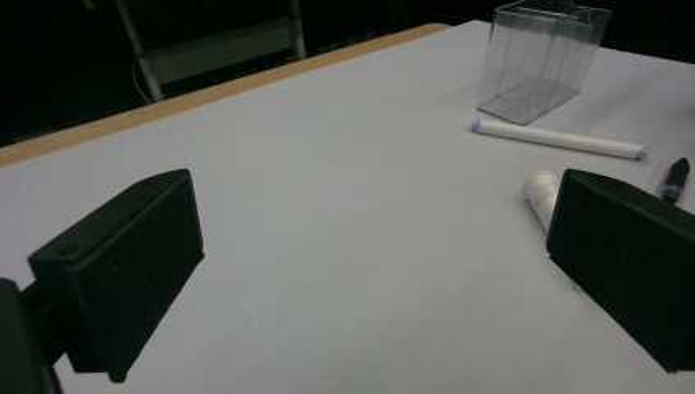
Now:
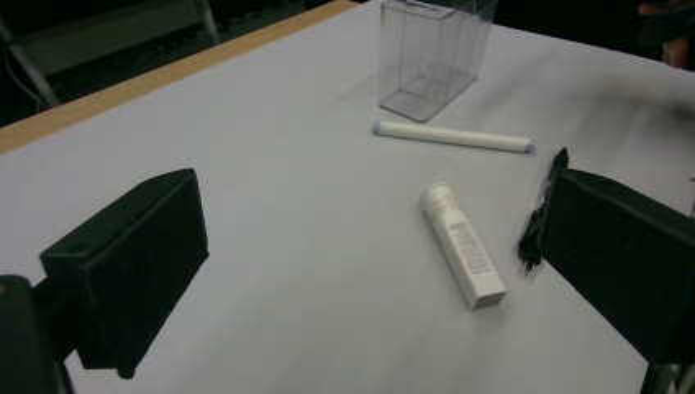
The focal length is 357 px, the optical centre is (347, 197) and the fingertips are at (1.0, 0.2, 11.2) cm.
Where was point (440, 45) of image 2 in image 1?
[545, 61]
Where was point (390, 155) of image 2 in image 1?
[489, 150]
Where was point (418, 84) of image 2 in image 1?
[518, 93]
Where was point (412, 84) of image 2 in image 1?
[511, 93]
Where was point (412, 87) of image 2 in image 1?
[511, 95]
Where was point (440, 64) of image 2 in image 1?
[542, 78]
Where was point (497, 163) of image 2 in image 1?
[604, 166]
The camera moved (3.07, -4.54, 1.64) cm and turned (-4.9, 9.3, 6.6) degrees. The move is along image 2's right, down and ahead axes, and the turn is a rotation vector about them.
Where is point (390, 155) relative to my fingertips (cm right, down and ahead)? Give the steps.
Match in image 1: (489, 150)
Lens distortion: small
Corrected for the turn = (489, 150) rotated by (4.9, -9.3, -6.6) degrees = (420, 109)
Shift in y = 109 - 155 = -46 px
Pixels from centre = 109 - 197 = -88 px
Depth = (focal length * move down - pixels from centre * move ahead) / shift = (357 * (-4.54) - (-88) * 1.64) / (-46) = (-1620.78 - (-144.32)) / (-46) = -1476.46 / (-46) = 32.1 cm
Right of the camera = (x - centre x) * depth / focal length = (390 - 347) * 32.1 / 357 = 3.9 cm
Down from the camera = (y - centre y) * depth / focal length = (155 - 197) * 32.1 / 357 = -3.8 cm
From the fingertips = (right, down, depth) - fingertips = (3.9, -3.8, 32.1) - (1.0, 0.2, 11.2) = (2.9, -4.0, 20.9) cm
Between the fingers? no
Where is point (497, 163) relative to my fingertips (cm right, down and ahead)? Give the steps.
Match in image 1: (604, 166)
Lens distortion: small
Corrected for the turn = (604, 166) rotated by (4.9, -9.3, -6.6) degrees = (521, 115)
Shift in y = 115 - 163 = -48 px
Pixels from centre = 115 - 197 = -82 px
Depth = (focal length * move down - pixels from centre * move ahead) / shift = (357 * (-4.54) - (-82) * 1.64) / (-48) = (-1620.78 - (-134.48)) / (-48) = -1486.3 / (-48) = 31.0 cm
Right of the camera = (x - centre x) * depth / focal length = (497 - 347) * 31.0 / 357 = 13.0 cm
Down from the camera = (y - centre y) * depth / focal length = (163 - 197) * 31.0 / 357 = -3.0 cm
From the fingertips = (right, down, depth) - fingertips = (13.0, -3.0, 31.0) - (1.0, 0.2, 11.2) = (12.0, -3.2, 19.8) cm
Between the fingers? no
